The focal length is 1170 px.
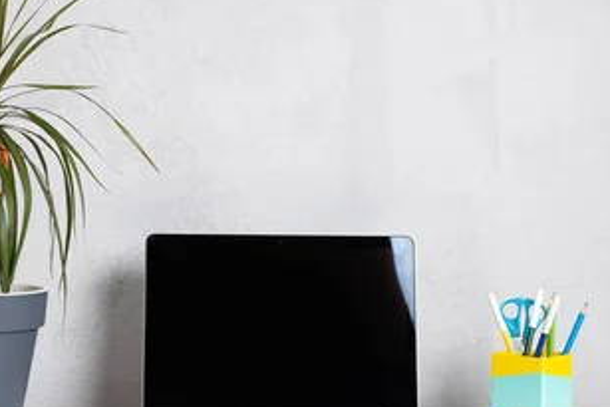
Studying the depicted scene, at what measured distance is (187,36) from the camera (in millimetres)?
1810

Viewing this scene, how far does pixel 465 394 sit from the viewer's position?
1.86 m

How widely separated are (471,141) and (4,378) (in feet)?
2.61

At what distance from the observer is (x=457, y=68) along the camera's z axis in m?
1.85

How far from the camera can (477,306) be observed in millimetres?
1863

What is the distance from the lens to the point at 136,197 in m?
1.81

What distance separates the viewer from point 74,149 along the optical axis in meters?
1.62

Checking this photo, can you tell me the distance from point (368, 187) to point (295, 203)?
12cm

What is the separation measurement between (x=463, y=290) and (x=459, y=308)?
0.03m

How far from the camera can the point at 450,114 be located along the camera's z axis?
1847 mm

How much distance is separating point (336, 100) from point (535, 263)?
407 mm

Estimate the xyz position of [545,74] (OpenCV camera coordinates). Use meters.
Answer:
(0.38, -0.20, 1.86)

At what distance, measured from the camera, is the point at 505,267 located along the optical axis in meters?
1.86

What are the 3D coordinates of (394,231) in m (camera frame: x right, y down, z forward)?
(0.14, 0.04, 1.84)

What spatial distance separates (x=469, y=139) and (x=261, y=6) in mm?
390

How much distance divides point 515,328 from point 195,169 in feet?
1.77

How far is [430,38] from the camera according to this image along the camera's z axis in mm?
1842

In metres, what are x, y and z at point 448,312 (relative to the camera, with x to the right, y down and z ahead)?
(0.23, 0.17, 1.86)
